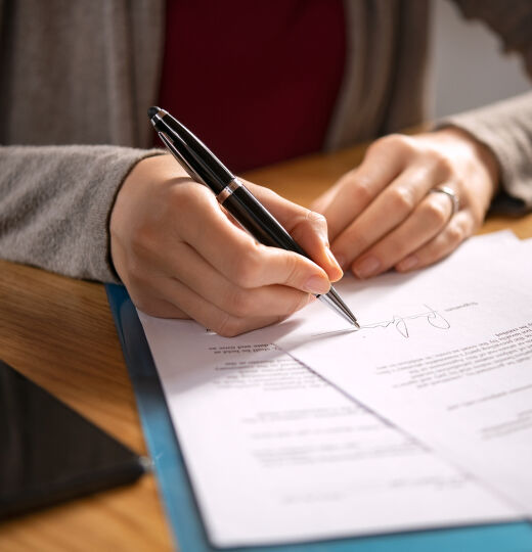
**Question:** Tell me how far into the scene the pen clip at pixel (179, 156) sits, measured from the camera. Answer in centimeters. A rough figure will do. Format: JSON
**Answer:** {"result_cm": 41}

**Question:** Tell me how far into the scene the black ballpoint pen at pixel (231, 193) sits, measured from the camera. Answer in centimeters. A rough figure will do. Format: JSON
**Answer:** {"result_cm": 41}

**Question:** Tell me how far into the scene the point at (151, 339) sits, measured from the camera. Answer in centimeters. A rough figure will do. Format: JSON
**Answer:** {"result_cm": 41}

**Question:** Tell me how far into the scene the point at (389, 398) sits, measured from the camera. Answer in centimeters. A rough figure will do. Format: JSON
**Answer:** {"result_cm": 36}

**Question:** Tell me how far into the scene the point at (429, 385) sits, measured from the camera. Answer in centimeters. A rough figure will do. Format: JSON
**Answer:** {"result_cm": 37}

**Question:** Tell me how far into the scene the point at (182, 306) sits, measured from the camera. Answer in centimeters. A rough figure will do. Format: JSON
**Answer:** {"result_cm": 41}

